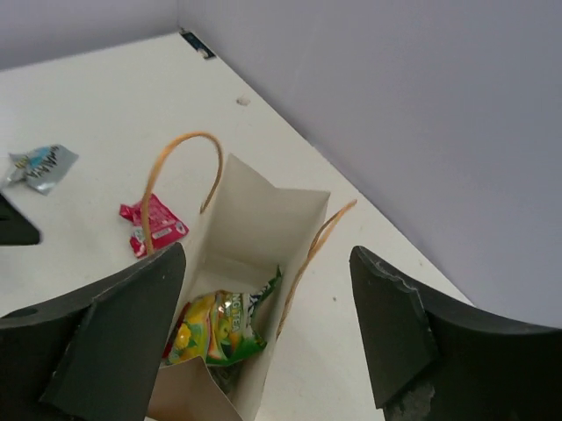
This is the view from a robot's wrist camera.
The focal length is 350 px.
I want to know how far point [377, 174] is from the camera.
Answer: 67.4 cm
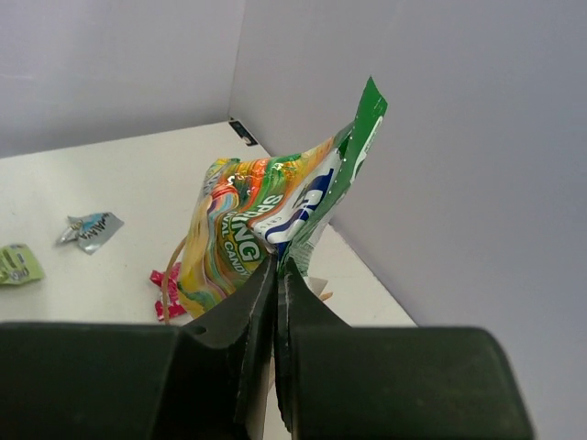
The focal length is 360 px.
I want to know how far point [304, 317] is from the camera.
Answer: 8.5 cm
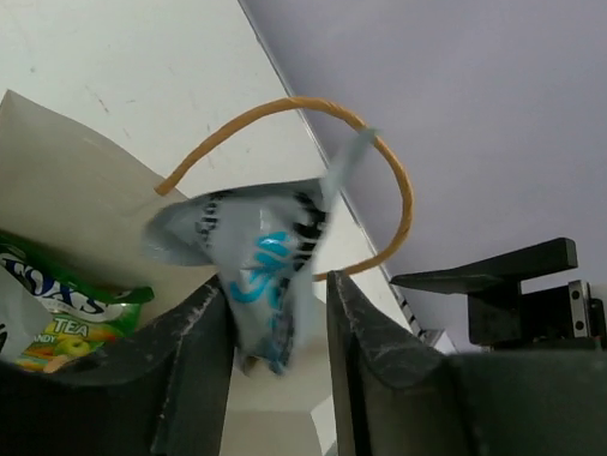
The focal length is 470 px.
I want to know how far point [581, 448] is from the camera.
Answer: 3.1 cm
